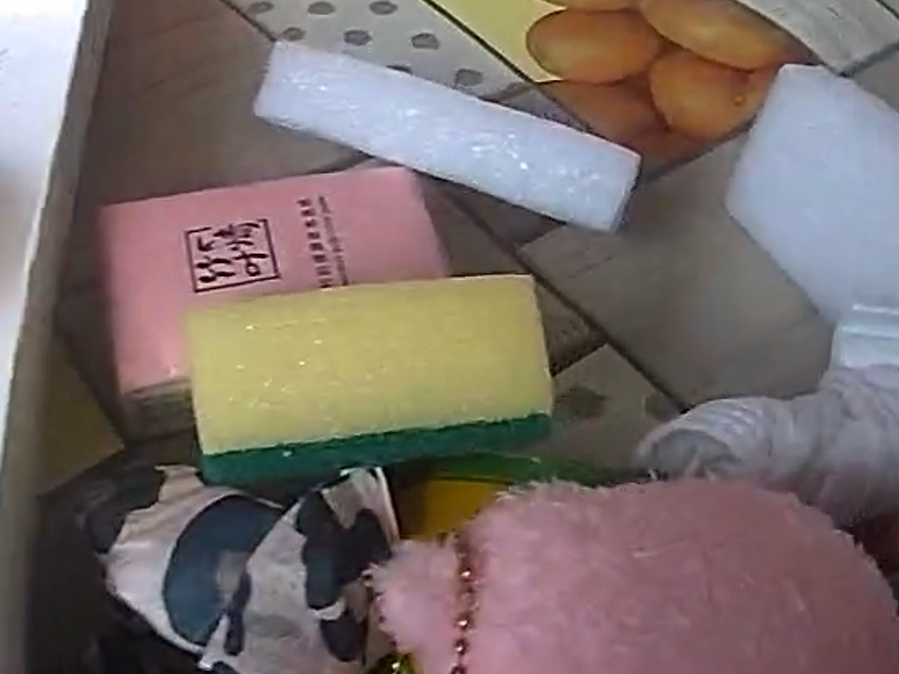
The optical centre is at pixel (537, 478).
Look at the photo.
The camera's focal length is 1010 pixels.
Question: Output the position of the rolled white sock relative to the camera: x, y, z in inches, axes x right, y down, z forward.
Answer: (2.6, -0.4, 7.7)

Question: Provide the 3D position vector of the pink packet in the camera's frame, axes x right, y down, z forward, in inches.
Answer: (-2.1, -1.6, 7.9)

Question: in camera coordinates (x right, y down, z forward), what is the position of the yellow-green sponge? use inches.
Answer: (-1.0, -0.5, 6.2)

